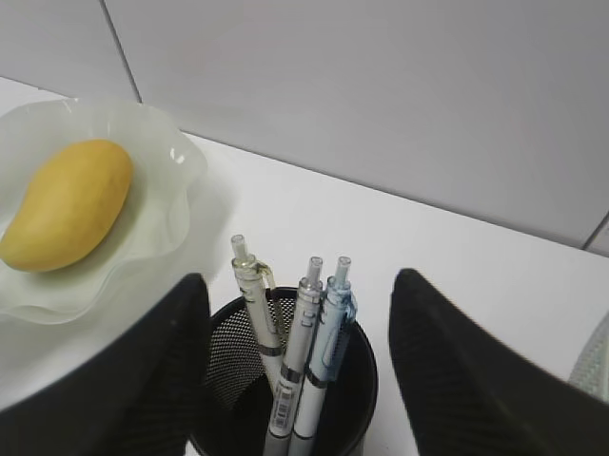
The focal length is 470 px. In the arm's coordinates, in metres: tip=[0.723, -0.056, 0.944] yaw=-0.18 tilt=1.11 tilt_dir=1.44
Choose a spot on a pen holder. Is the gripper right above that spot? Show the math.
Pen holder: pixel (235, 408)
Spot straight below the gripper: (319, 425)
Offset right in the picture ≈ -0.049 m
Offset up in the picture ≈ 0.025 m
Picture right, in the arm's axes = (cos(yaw), sin(yaw)) = (cos(-0.18), sin(-0.18)) = (0.984, -0.179)
Picture up, in the arm's axes = (-sin(yaw), cos(yaw)) = (0.179, 0.984)
Move = offset right · picture right + offset up · picture up = -0.049 · (0.984, -0.179) + 0.025 · (0.179, 0.984) = (-0.044, 0.033) m
Goal = tip + move = (0.723, -0.056) + (-0.044, 0.033) = (0.679, -0.023) m
Distance to move = √((-0.044)² + 0.033²) = 0.055 m
Lined up (within 0.02 m)? 0.055 ≥ 0.02, so no
